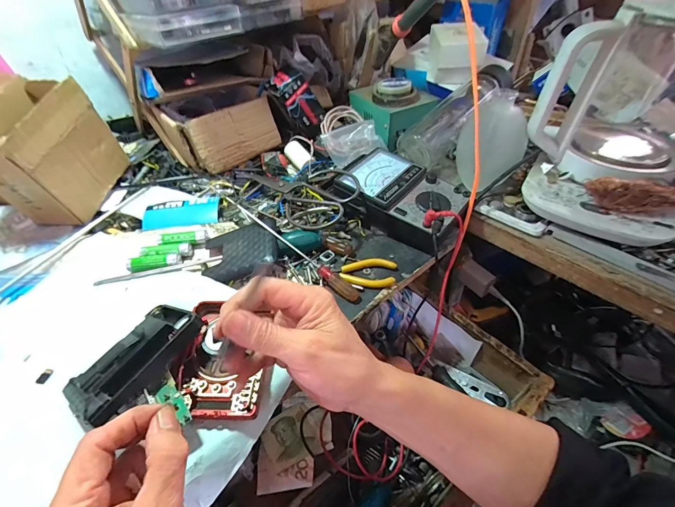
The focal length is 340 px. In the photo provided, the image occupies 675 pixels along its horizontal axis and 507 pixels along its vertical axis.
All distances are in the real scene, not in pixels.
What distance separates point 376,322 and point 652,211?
14.89 inches

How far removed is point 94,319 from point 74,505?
0.867 ft

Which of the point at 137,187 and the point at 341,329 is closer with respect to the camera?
the point at 341,329

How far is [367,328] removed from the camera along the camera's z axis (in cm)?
54.8

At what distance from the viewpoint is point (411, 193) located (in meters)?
0.46

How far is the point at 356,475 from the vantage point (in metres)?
0.38

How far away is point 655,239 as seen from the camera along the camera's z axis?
38.0 centimetres

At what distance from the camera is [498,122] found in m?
0.45

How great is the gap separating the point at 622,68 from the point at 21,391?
0.80 meters

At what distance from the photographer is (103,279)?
0.43m

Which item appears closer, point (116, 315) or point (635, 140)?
point (116, 315)

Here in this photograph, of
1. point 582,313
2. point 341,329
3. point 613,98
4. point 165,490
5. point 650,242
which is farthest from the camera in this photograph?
point 582,313

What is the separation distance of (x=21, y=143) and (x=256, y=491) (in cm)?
48.3

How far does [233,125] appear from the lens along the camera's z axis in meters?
0.54

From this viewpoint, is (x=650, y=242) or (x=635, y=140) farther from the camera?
(x=635, y=140)

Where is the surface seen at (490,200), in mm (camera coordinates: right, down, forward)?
(216, -75, 480)

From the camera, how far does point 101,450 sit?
20.0 centimetres

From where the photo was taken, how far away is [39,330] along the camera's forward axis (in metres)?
0.38

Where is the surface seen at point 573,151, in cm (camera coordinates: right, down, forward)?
(31.1, -13.4, 44.7)

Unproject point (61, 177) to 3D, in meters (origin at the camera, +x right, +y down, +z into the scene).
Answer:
(-0.366, -0.100, 0.449)

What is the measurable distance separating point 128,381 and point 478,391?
1.381 ft

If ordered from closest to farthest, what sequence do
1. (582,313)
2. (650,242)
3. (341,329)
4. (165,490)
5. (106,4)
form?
(165,490)
(341,329)
(650,242)
(106,4)
(582,313)

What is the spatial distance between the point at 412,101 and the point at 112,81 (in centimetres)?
58.2
